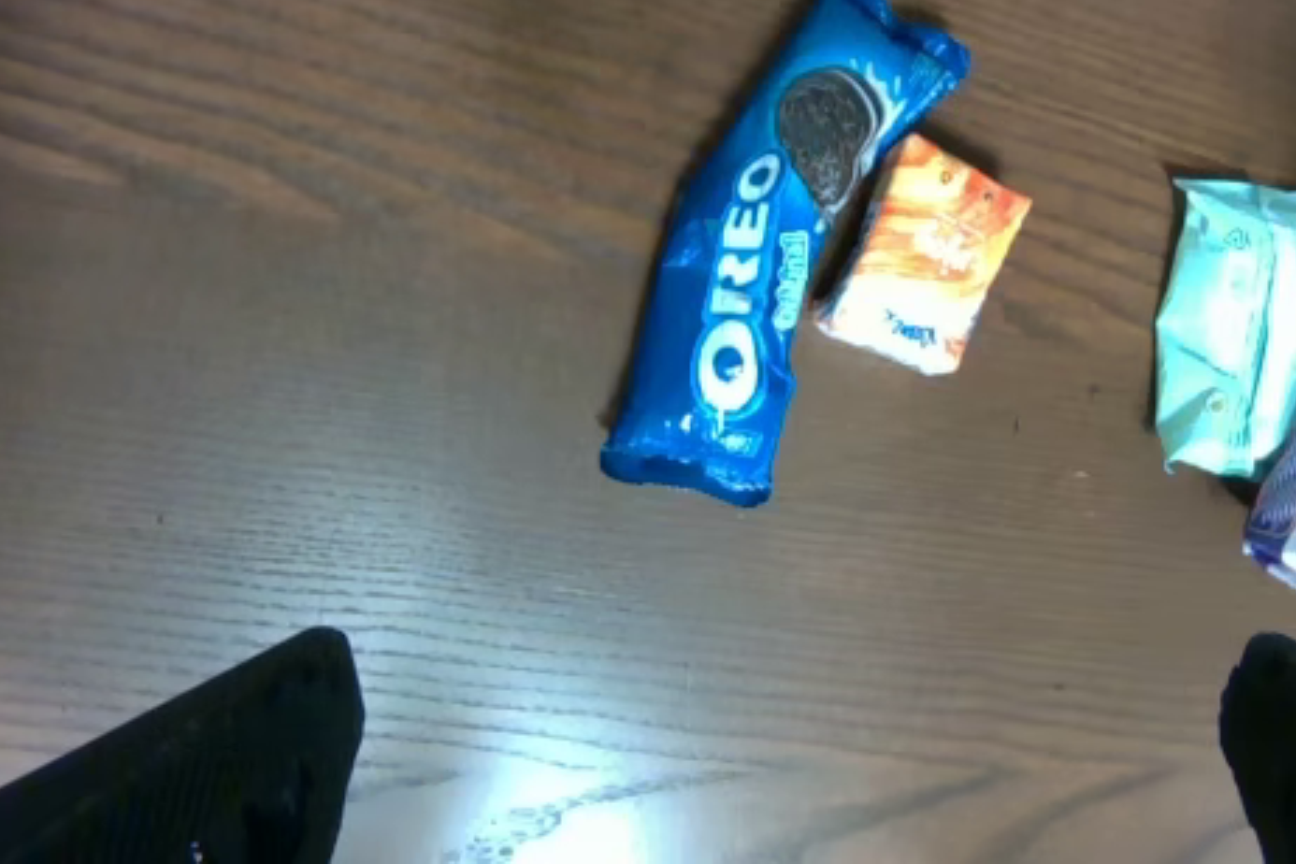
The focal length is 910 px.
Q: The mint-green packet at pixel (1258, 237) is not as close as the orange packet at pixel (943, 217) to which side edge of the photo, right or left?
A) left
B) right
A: A)
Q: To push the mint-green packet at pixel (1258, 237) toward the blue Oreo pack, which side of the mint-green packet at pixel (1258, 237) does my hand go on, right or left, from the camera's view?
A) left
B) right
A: B)
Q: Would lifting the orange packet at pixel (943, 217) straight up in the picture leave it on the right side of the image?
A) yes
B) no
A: A)
